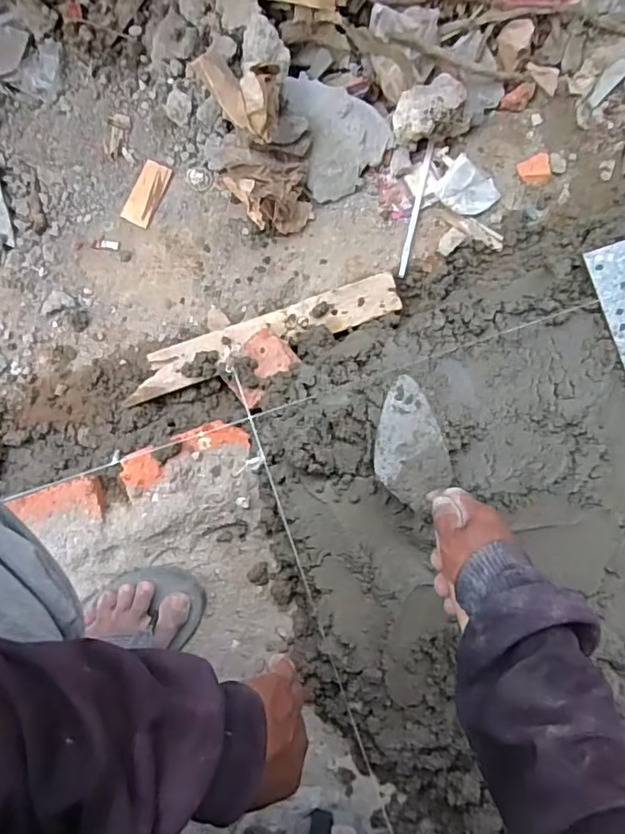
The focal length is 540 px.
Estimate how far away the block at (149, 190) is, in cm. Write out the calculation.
Opposite edges: (162, 164), (132, 224)
Real size: about 8.7 cm
Size in pixels = sqrt((162 - 132)^2 + (224 - 164)^2) = 67 px
Distance from the camera = focal length * real size / size in pixels = 540 * 8.7 / 67 = 70.1 cm
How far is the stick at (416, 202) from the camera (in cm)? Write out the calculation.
Opposite edges: (431, 141), (400, 279)
Real size: about 18.8 cm
Size in pixels = sqrt((431 - 400)^2 + (279 - 141)^2) = 141 px
Distance from the camera = focal length * real size / size in pixels = 540 * 18.8 / 141 = 72.0 cm
